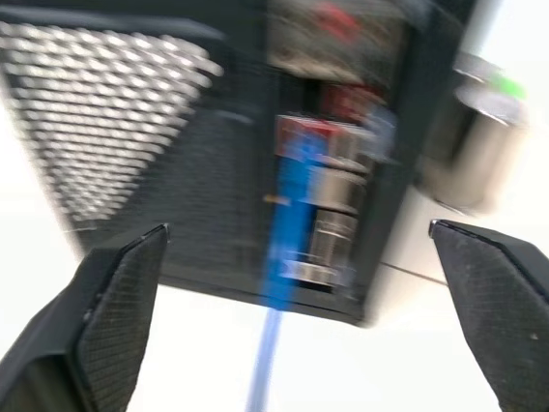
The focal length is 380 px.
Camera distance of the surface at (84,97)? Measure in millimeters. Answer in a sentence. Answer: The surface at (84,97) sits 163 millimeters from the camera.
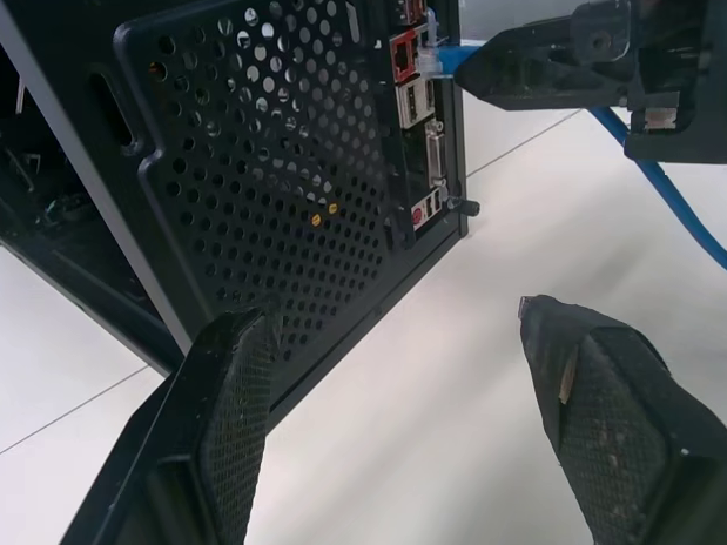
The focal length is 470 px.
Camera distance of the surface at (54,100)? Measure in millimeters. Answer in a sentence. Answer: The surface at (54,100) sits 115 millimeters from the camera.
